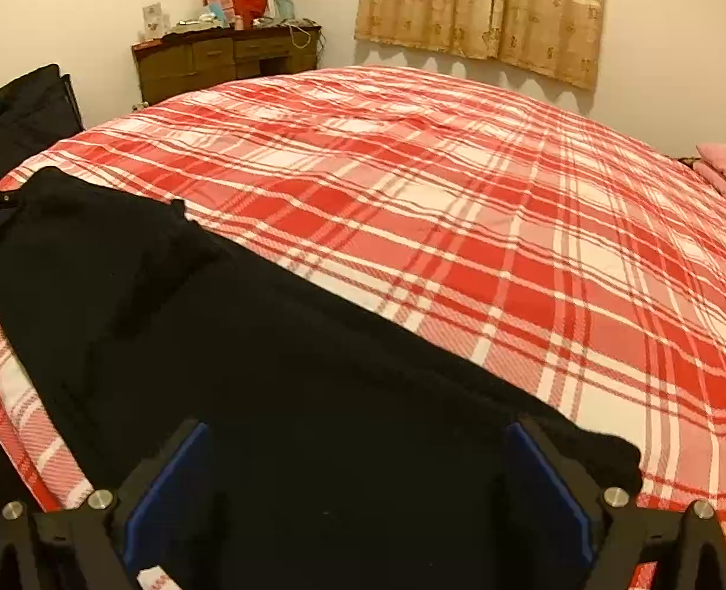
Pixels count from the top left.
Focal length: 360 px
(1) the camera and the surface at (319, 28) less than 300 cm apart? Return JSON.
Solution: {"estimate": true}
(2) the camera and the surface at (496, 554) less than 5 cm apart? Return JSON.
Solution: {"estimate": false}
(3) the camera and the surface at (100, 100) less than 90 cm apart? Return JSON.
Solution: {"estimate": false}
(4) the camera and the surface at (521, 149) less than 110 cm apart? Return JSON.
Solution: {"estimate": true}
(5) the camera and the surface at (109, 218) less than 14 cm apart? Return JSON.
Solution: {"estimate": false}
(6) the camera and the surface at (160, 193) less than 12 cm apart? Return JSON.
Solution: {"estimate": false}
